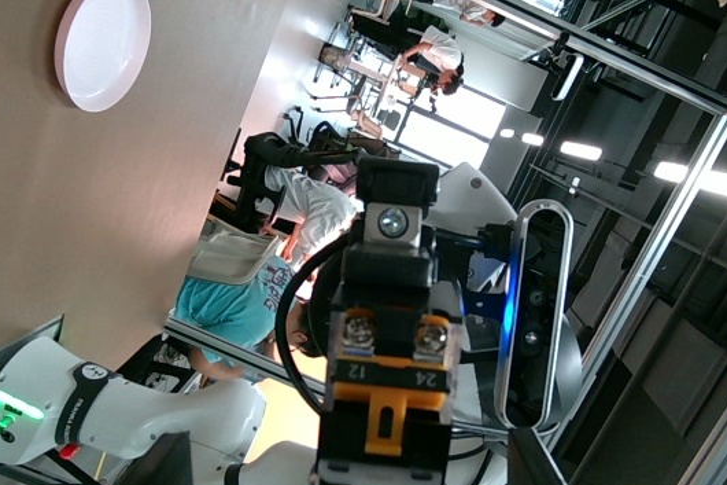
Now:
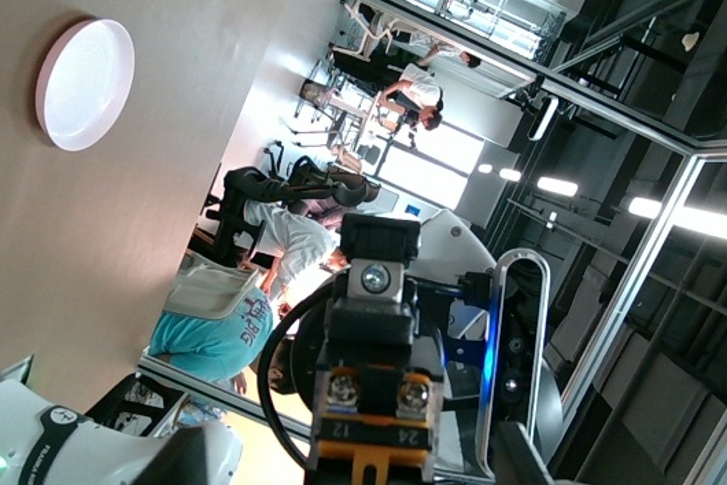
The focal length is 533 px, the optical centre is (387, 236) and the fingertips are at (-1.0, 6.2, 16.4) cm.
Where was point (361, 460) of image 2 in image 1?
[378, 403]
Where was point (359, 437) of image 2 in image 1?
[375, 379]
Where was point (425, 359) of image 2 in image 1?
[444, 302]
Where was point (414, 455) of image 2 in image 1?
[432, 398]
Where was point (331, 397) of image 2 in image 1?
[346, 339]
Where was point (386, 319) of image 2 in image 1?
[403, 261]
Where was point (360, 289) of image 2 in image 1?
[376, 233]
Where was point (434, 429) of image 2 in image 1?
[452, 372]
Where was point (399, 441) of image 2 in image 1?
[417, 383]
